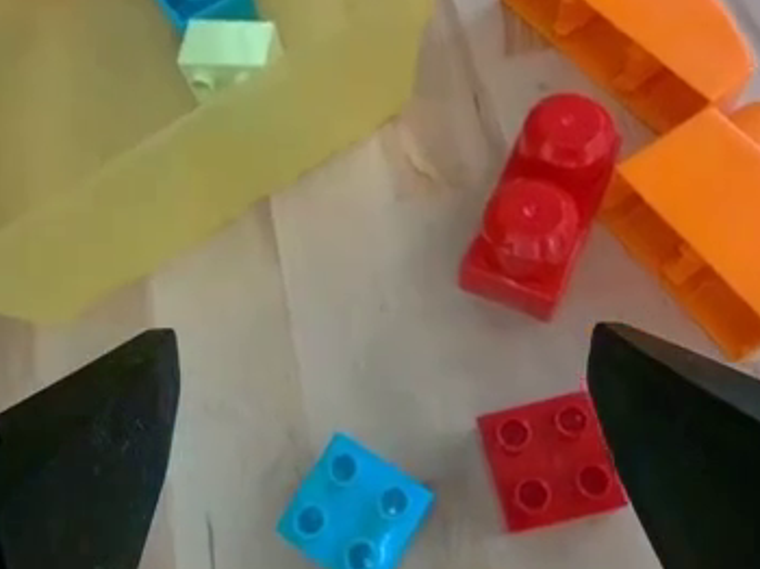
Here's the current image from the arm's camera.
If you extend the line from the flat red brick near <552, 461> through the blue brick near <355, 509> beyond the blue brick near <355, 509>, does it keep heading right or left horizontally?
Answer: left
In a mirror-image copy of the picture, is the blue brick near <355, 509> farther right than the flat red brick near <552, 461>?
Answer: yes
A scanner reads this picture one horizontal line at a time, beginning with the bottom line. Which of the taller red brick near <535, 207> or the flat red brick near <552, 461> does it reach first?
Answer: the flat red brick
